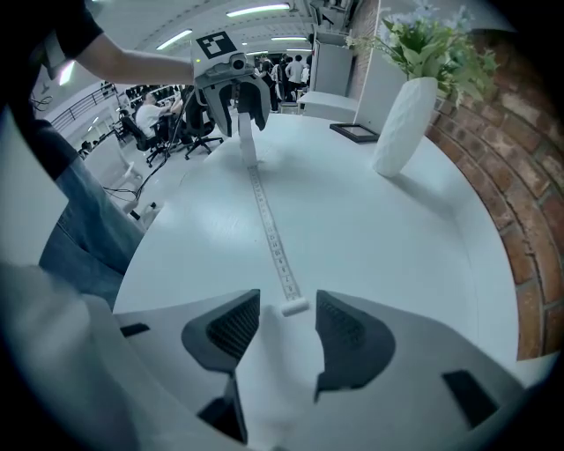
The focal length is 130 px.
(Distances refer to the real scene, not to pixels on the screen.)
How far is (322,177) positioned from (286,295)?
0.19m

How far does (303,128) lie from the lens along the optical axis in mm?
342

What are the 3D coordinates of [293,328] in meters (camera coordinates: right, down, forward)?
(0.008, 0.096, 0.108)

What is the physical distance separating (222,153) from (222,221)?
188mm

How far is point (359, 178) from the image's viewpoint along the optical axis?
0.723ft

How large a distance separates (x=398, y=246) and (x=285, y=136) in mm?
339

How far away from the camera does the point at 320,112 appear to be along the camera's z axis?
2.373 feet

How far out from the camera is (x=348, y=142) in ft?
0.99

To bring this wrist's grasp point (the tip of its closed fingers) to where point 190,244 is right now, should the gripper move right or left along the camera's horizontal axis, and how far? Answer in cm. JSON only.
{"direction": "left", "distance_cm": 11.0}

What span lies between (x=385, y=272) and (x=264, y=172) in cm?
23.4

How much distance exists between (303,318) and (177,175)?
2.10 meters

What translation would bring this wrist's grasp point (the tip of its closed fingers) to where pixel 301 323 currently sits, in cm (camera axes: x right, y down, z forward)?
(2.4, 3.9, 0.3)

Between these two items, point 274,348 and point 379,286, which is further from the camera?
point 379,286

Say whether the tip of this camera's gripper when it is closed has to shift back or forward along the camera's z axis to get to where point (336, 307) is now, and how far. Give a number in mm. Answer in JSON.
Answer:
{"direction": "back", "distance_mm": 28}

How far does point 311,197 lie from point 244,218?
9.9 cm

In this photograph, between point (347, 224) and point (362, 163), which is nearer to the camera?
point (347, 224)

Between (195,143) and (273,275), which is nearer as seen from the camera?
(273,275)

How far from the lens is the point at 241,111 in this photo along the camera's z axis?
17.4cm

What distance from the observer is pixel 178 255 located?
0.446 feet

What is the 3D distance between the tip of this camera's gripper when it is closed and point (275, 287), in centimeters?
2.1

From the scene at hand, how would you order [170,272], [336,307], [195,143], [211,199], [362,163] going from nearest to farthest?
[336,307], [170,272], [211,199], [362,163], [195,143]

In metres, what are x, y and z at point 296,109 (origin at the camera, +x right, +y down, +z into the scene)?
(0.232, -2.277, 2.065)

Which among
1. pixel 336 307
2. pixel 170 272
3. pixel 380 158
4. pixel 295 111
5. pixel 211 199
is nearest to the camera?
pixel 336 307

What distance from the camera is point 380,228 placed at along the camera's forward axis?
165 mm

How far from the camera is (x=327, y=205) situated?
18.3cm

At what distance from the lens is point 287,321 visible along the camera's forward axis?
0.362 ft

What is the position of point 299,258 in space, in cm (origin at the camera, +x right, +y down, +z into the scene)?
(1.6, 3.5, 14.3)
